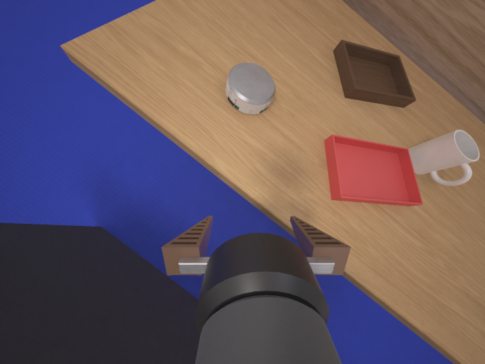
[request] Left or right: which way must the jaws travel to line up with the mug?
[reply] right
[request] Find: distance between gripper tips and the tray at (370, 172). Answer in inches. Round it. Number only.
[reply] 12
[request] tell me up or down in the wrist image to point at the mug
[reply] up
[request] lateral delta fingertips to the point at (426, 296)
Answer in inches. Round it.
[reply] 12 to the right
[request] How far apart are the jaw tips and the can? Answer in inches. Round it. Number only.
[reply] 9
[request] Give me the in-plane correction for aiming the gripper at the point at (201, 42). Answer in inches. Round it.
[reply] 3 to the left, 9 up
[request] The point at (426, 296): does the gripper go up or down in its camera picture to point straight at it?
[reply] down
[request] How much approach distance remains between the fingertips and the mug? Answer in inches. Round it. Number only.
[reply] 7
